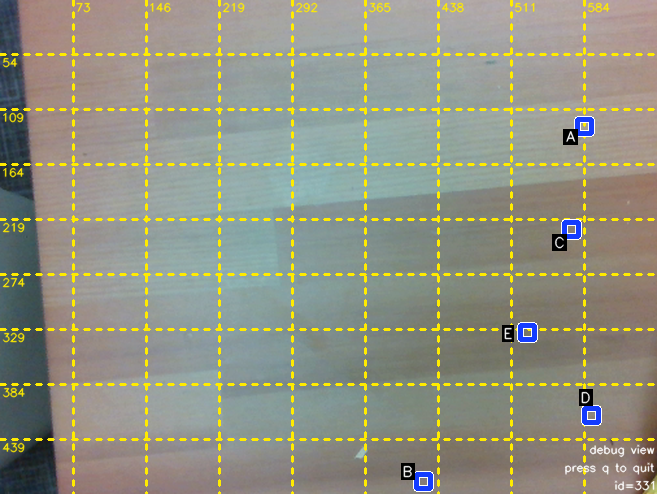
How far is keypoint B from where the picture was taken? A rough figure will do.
0.44m.
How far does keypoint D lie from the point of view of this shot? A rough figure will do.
0.44m.
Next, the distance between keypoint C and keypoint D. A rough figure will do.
0.10m.
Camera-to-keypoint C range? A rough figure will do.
0.44m.
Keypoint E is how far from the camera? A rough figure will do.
0.44m.
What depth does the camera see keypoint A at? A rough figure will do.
0.44m.
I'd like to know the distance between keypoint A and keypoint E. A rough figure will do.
0.12m.
